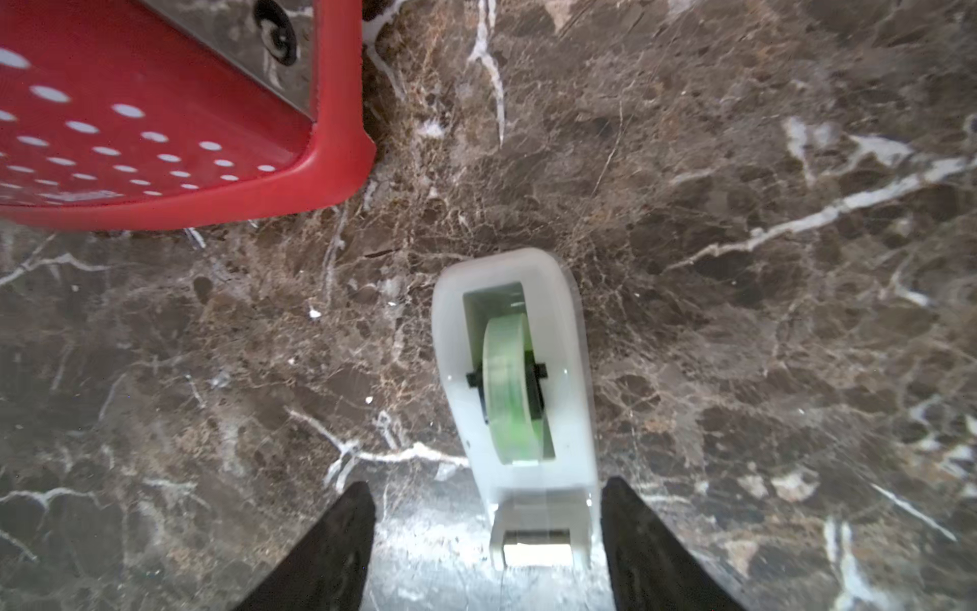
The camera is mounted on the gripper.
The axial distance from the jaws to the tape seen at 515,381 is 27 mm.
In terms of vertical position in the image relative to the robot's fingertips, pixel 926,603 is further down.
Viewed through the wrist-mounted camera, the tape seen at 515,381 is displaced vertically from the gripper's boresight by 17 mm up.
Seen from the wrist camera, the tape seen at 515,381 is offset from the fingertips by 9 mm to the right.
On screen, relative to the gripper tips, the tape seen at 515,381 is higher.
